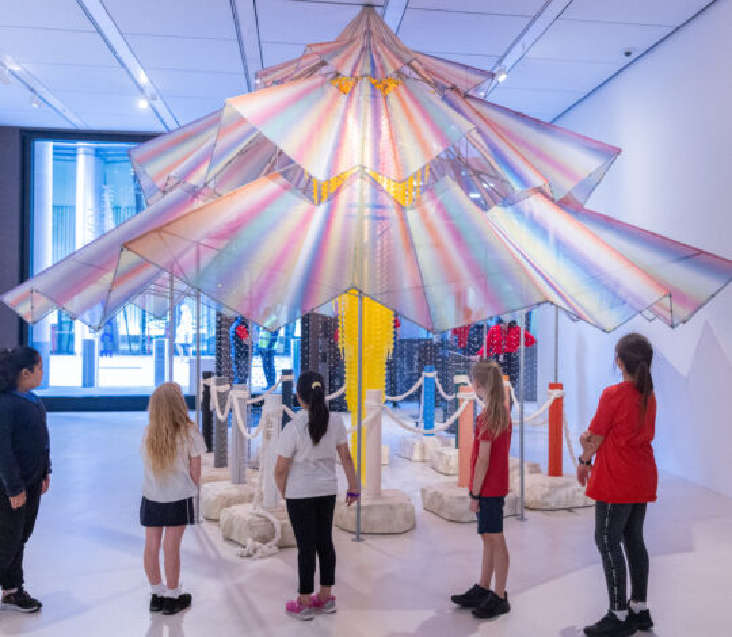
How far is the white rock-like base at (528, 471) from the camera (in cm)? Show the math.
Edge pixels: (516, 457), (516, 495)
Actual size ≈ 29.9 cm
Size in the image = 495 - 457 = 38 px
Focal length ≈ 710 px
Distance = focal length × actual size / size in the image = 710 × 29.9 / 38 = 558.7 cm
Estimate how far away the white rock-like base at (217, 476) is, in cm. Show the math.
Edge pixels: (201, 477), (229, 473)
Actual size ≈ 21.2 cm
Size in the image = √((229 - 201)² + (477 - 473)²) = 28 px
Distance = focal length × actual size / size in the image = 710 × 21.2 / 28 = 537.6 cm
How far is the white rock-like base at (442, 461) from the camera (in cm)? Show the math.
Edge pixels: (445, 446), (445, 475)
Actual size ≈ 24.8 cm
Size in the image = 475 - 446 = 29 px
Distance = focal length × actual size / size in the image = 710 × 24.8 / 29 = 607.2 cm
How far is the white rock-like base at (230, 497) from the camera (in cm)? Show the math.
Edge pixels: (199, 499), (252, 499)
Actual size ≈ 35.4 cm
Size in the image = 252 - 199 = 53 px
Distance = focal length × actual size / size in the image = 710 × 35.4 / 53 = 474.2 cm
